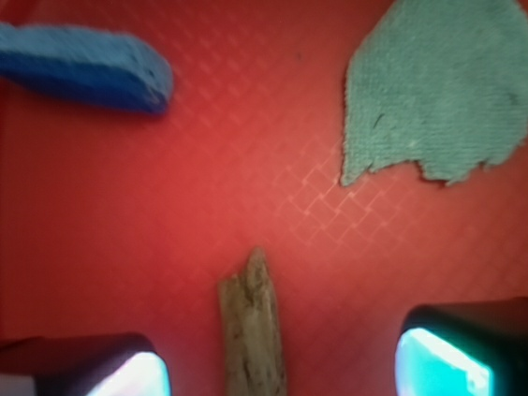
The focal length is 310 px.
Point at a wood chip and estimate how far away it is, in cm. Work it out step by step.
Location: (256, 379)
Endpoints: (224, 344), (280, 341)
Apparent size = √((280 − 224)² + (344 − 341)²) = 56 px
True size ≈ 2.0 cm
Depth = focal length × true size ÷ apparent size = 310 × 2.0 ÷ 56 = 11.1 cm
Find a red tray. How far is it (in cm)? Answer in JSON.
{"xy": [127, 210], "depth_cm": 11.9}
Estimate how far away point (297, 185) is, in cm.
11.8
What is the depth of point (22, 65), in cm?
10.2
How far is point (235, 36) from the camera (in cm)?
12.3
